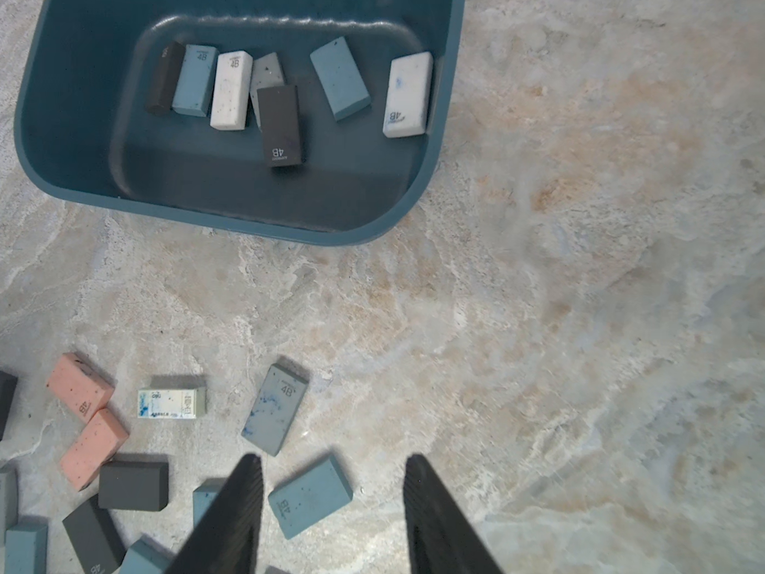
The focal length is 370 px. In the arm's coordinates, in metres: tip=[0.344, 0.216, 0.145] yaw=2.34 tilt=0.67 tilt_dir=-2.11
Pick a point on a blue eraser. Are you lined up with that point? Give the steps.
Blue eraser: at (332, 58)
Spot straight below the gripper: (382, 398)
Error right in the image ≈ -0.028 m
Error up in the image ≈ 0.197 m
Image right, in the arm's axes = (cos(yaw), sin(yaw)) = (cos(2.34), sin(2.34)) = (-0.696, 0.718)
Image up, in the arm's axes = (-sin(yaw), cos(yaw)) = (-0.718, -0.696)
Move = error right × image right + error up × image up = -0.028 × (-0.696, 0.718) + 0.197 × (-0.718, -0.696) = (-0.122, -0.157) m
Goal = tip + move = (0.344, 0.216) + (-0.122, -0.157) = (0.222, 0.059) m
Length of the move = √((-0.122)² + (-0.157)²) = 0.199 m
Lined up (within 0.02 m)? 0.199 ≥ 0.02, so no
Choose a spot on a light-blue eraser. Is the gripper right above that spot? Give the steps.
Light-blue eraser: at (192, 97)
Spot straight below the gripper: (382, 398)
Error right in the image ≈ -0.126 m
Error up in the image ≈ 0.183 m
Image right, in the arm's axes = (cos(yaw), sin(yaw)) = (cos(2.34), sin(2.34)) = (-0.696, 0.718)
Image up, in the arm's axes = (-sin(yaw), cos(yaw)) = (-0.718, -0.696)
Move = error right × image right + error up × image up = -0.126 × (-0.696, 0.718) + 0.183 × (-0.718, -0.696) = (-0.044, -0.218) m
Goal = tip + move = (0.344, 0.216) + (-0.044, -0.218) = (0.300, -0.002) m
Length of the move = √((-0.044)² + (-0.218)²) = 0.222 m
Lined up (within 0.02 m)? 0.222 ≥ 0.02, so no
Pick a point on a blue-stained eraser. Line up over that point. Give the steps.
Blue-stained eraser: at (27, 538)
Spot straight below the gripper: (382, 398)
Error right in the image ≈ -0.235 m
Error up in the image ≈ -0.091 m
Image right, in the arm's axes = (cos(yaw), sin(yaw)) = (cos(2.34), sin(2.34)) = (-0.696, 0.718)
Image up, in the arm's axes = (-sin(yaw), cos(yaw)) = (-0.718, -0.696)
Move = error right × image right + error up × image up = -0.235 × (-0.696, 0.718) + (-0.091) × (-0.718, -0.696) = (0.229, -0.105) m
Goal = tip + move = (0.344, 0.216) + (0.229, -0.105) = (0.573, 0.111) m
Length of the move = √(0.229² + (-0.105)²) = 0.252 m
Lined up already (within 0.02 m)? 0.252 ≥ 0.02, so no
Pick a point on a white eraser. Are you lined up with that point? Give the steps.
White eraser: at (413, 67)
Spot straight below the gripper: (382, 398)
Error right in the image ≈ 0.023 m
Error up in the image ≈ 0.182 m
Image right, in the arm's axes = (cos(yaw), sin(yaw)) = (cos(2.34), sin(2.34)) = (-0.696, 0.718)
Image up, in the arm's axes = (-sin(yaw), cos(yaw)) = (-0.718, -0.696)
Move = error right × image right + error up × image up = 0.023 × (-0.696, 0.718) + 0.182 × (-0.718, -0.696) = (-0.147, -0.110) m
Goal = tip + move = (0.344, 0.216) + (-0.147, -0.110) = (0.197, 0.106) m
Length of the move = √((-0.147)² + (-0.110)²) = 0.184 m
Lined up (within 0.02 m)? 0.184 ≥ 0.02, so no
